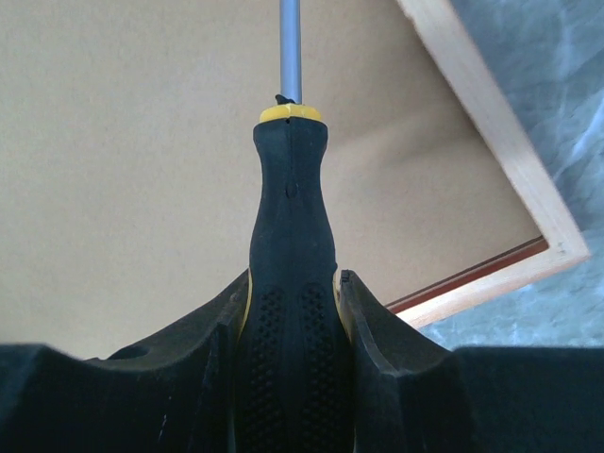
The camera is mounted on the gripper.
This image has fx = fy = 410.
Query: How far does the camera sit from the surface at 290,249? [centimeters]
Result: 9.6 cm
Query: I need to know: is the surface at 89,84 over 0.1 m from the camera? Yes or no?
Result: yes
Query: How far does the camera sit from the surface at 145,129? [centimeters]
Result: 20.9 cm
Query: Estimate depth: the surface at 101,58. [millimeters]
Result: 194 mm
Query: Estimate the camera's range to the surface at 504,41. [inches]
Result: 6.3 in
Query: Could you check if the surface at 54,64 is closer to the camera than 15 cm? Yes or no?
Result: no
